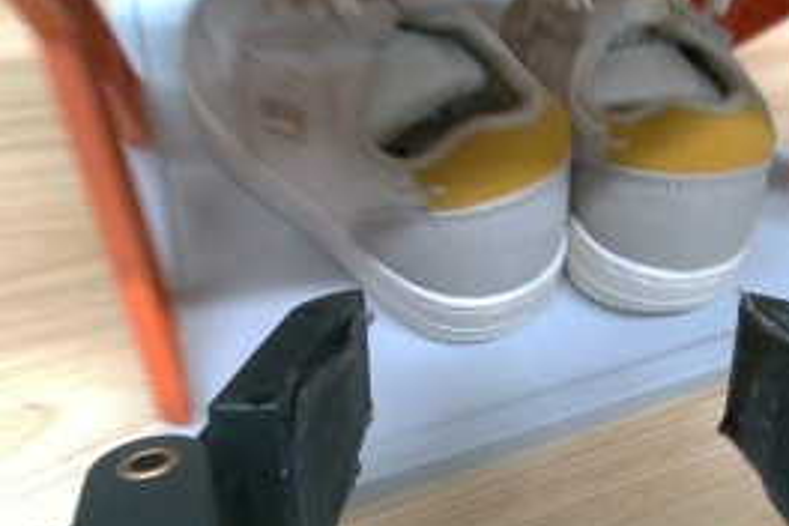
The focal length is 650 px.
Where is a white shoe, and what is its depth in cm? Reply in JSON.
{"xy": [378, 121], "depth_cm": 16.5}
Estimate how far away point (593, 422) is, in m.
0.190
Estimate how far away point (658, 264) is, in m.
0.185
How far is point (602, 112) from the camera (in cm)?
17.6
